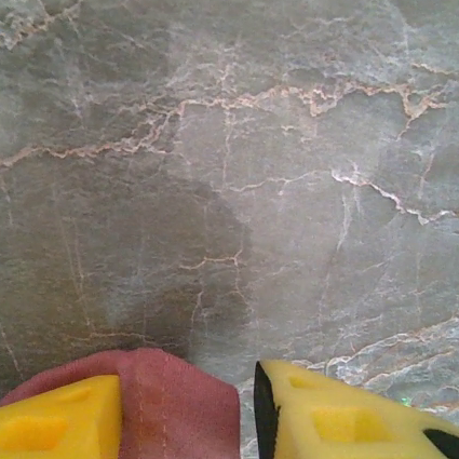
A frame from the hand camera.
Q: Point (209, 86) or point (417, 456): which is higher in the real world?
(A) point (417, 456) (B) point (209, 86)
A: A
